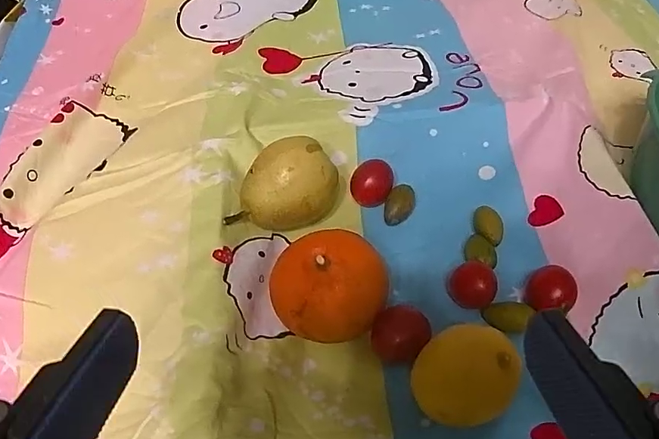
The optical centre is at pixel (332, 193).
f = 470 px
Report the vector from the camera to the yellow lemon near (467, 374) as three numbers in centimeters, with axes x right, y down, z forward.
(5.9, 8.7, 19.0)

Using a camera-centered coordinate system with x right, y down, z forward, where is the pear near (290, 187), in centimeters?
(-2.8, 0.3, 28.2)

